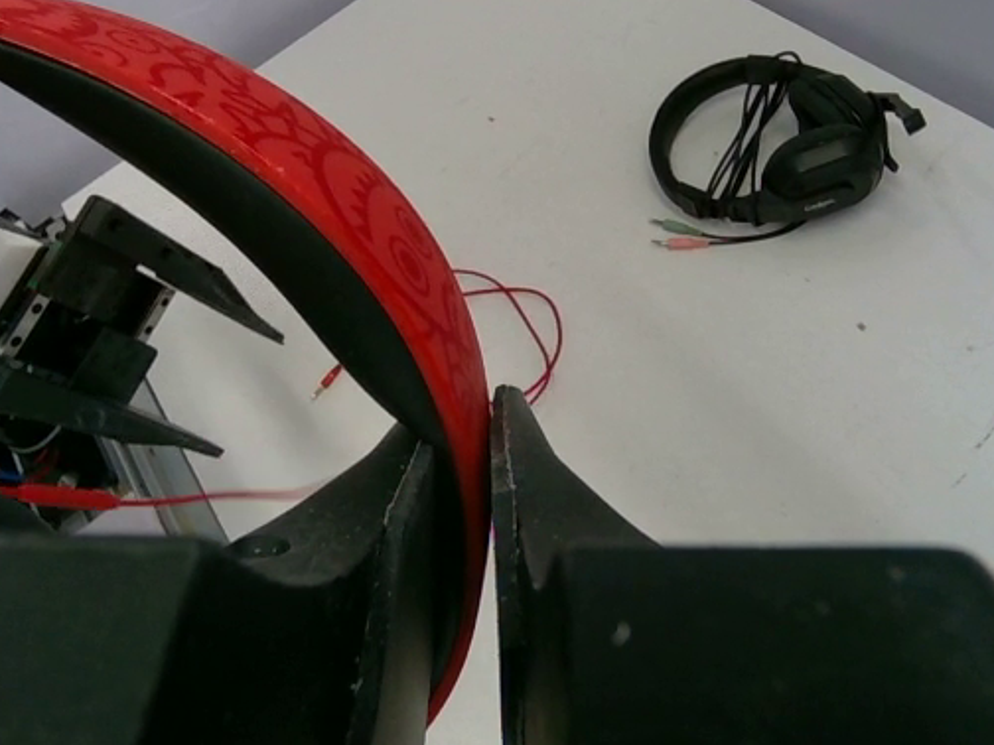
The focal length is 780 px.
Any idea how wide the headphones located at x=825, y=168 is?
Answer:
Somewhere near 19.2 cm.
